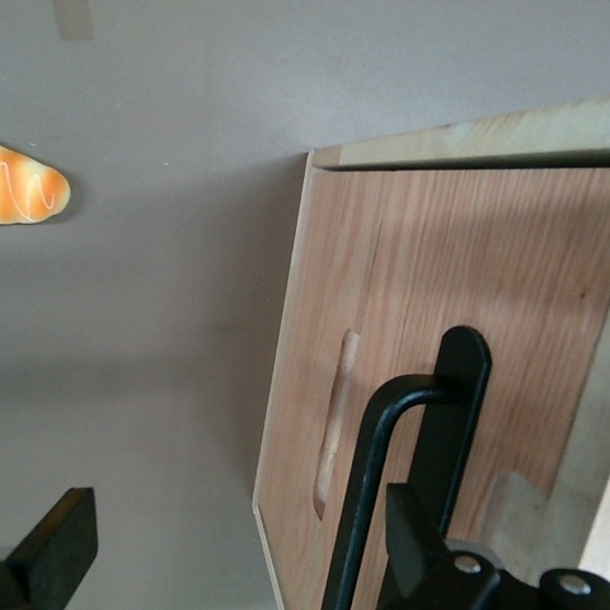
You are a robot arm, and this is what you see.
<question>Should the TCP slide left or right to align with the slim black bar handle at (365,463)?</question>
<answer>right</answer>
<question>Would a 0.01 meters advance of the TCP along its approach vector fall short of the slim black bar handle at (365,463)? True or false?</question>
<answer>True</answer>
